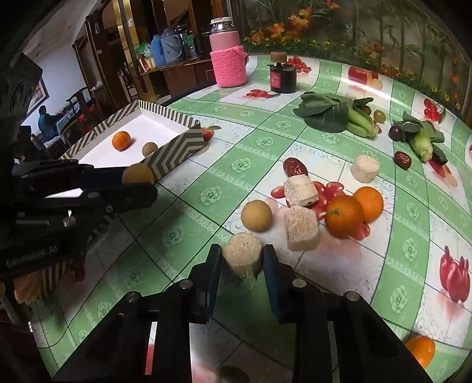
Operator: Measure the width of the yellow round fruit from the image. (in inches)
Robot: 0.9
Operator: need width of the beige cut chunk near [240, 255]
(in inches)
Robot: 1.0
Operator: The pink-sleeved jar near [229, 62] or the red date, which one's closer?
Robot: red date
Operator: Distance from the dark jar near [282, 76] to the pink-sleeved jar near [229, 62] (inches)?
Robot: 5.0
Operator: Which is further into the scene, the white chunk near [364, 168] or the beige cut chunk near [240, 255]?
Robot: white chunk
